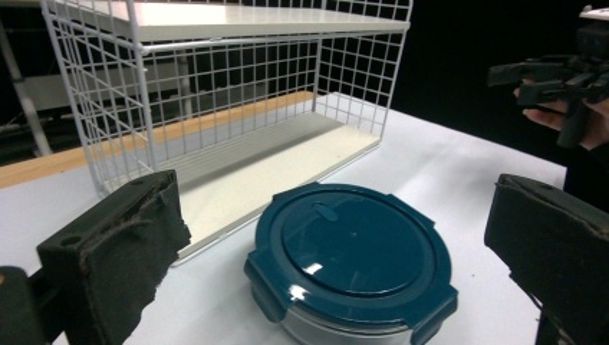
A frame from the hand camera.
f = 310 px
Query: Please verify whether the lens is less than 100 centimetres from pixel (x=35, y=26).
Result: Nope
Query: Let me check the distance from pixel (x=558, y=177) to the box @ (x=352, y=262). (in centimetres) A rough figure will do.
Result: 48 centimetres
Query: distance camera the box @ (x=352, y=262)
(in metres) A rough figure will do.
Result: 0.22 metres
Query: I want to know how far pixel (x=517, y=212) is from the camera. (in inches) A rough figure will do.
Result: 3 inches
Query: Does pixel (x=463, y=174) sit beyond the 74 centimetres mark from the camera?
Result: Nope
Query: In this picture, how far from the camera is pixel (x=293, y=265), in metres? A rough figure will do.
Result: 0.21 metres
